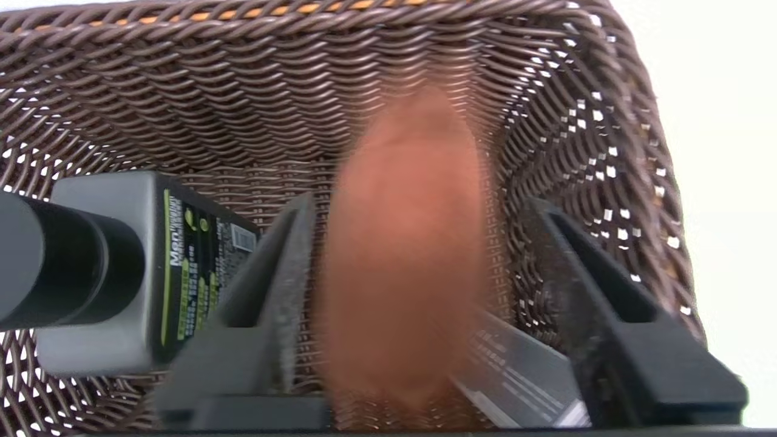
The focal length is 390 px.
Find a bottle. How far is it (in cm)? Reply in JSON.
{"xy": [99, 273], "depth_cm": 10.4}
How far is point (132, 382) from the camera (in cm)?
22.0
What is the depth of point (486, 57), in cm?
17.5
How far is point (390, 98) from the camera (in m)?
0.20
